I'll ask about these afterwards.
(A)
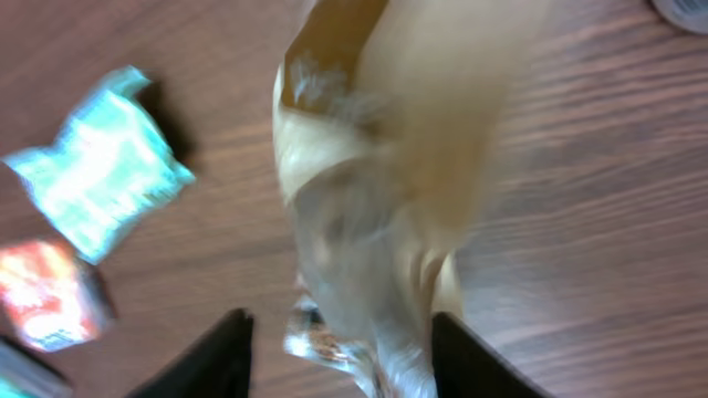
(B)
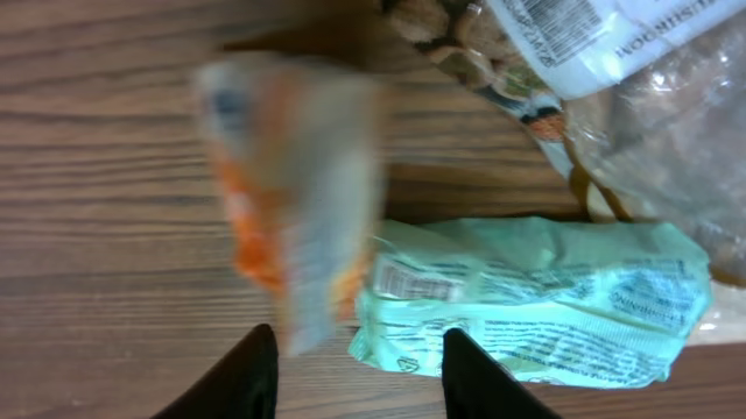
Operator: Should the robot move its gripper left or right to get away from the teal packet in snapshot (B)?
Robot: Left
